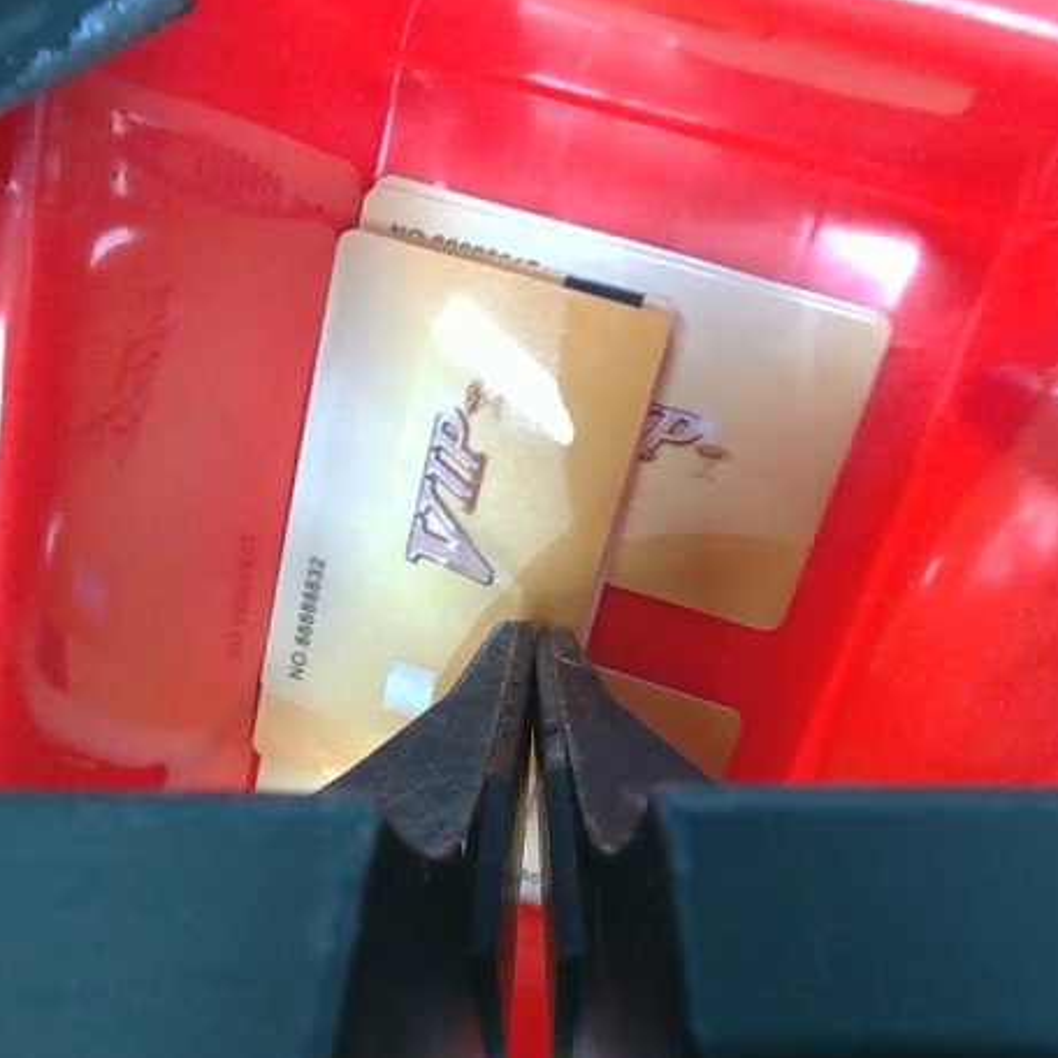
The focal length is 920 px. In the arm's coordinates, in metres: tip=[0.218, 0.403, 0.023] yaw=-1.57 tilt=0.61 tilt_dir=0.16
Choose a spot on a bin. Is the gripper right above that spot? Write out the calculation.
Bin: at (124, 458)
Going straight down, the gripper lands at: (544, 605)
Error right in the picture ≈ -0.049 m
Error up in the picture ≈ 0.035 m
Picture right, in the arm's axes = (cos(yaw), sin(yaw)) = (cos(-1.57), sin(-1.57)) = (0.001, -1.000)
Picture up, in the arm's axes = (-sin(yaw), cos(yaw)) = (1.000, 0.001)
Move = error right * picture right + error up * picture up = -0.049 * (0.001, -1.000) + 0.035 * (1.000, 0.001) = (0.035, 0.049) m
New position = tip + move = (0.218, 0.403) + (0.035, 0.049) = (0.253, 0.452) m
Length of the move = sqrt(0.035^2 + 0.049^2) = 0.060 m
Lined up (within 0.02 m)? 0.060 >= 0.02, so no
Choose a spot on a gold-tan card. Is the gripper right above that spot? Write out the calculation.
Gold-tan card: at (479, 393)
Going straight down, the gripper lands at: (544, 605)
Error right in the picture ≈ -0.012 m
Error up in the picture ≈ 0.038 m
Picture right, in the arm's axes = (cos(yaw), sin(yaw)) = (cos(-1.57), sin(-1.57)) = (0.001, -1.000)
Picture up, in the arm's axes = (-sin(yaw), cos(yaw)) = (1.000, 0.001)
Move = error right * picture right + error up * picture up = -0.012 * (0.001, -1.000) + 0.038 * (1.000, 0.001) = (0.038, 0.012) m
New position = tip + move = (0.218, 0.403) + (0.038, 0.012) = (0.256, 0.415) m
Length of the move = sqrt(0.038^2 + 0.012^2) = 0.040 m
Lined up (within 0.02 m)? 0.040 >= 0.02, so no
